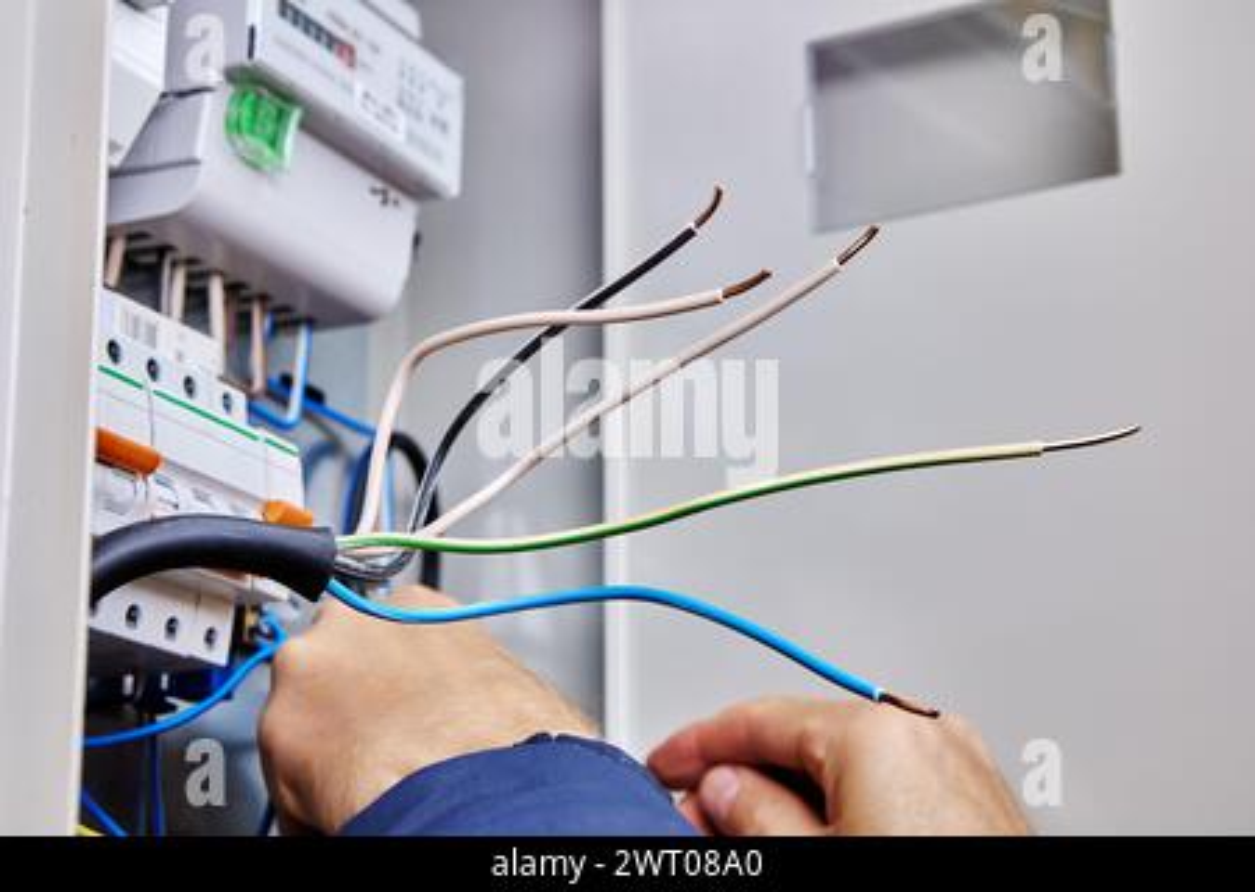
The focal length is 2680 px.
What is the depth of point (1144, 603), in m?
0.83
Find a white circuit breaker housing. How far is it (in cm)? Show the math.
Location: (182, 480)
Edges: (168, 319), (185, 667)
Apparent size = √((185 - 168)² + (667 - 319)²) = 348 px
Actual size ≈ 9.2 cm
Distance from the camera = focal length × actual size / apparent size = 2680 × 9.2 / 348 = 70.9 cm
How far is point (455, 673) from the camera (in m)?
0.69
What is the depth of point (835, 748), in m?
0.55
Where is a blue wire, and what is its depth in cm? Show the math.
Location: (612, 597)
Edges: (327, 586), (879, 692)
Apparent size = √((879 - 327)² + (692 - 586)²) = 562 px
Actual size ≈ 12.5 cm
Distance from the camera = focal length × actual size / apparent size = 2680 × 12.5 / 562 = 59.6 cm
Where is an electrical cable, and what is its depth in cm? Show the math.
Location: (729, 500)
Edges: (344, 550), (1136, 427)
Apparent size = √((1136 - 344)² + (550 - 427)²) = 801 px
Actual size ≈ 17.2 cm
Distance from the camera = focal length × actual size / apparent size = 2680 × 17.2 / 801 = 57.5 cm
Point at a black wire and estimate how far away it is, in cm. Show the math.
Location: (489, 394)
Edges: (344, 575), (718, 196)
Apparent size = √((718 - 344)² + (575 - 196)²) = 532 px
Actual size ≈ 12.3 cm
Distance from the camera = focal length × actual size / apparent size = 2680 × 12.3 / 532 = 62.0 cm
